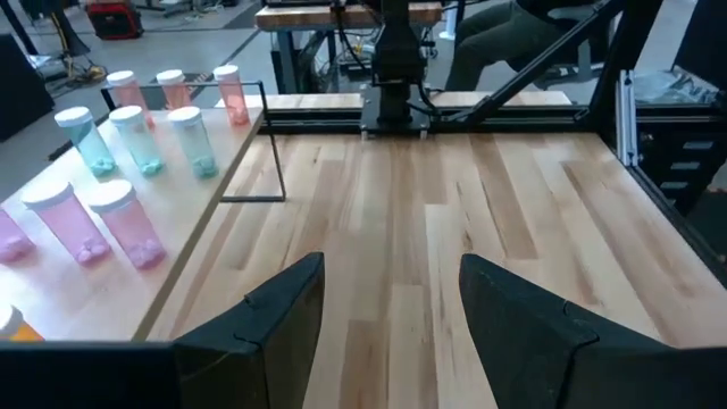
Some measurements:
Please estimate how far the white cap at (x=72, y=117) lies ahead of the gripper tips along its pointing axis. 9 inches forward.
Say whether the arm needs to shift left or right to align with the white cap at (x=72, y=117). Pretty sure it's left.
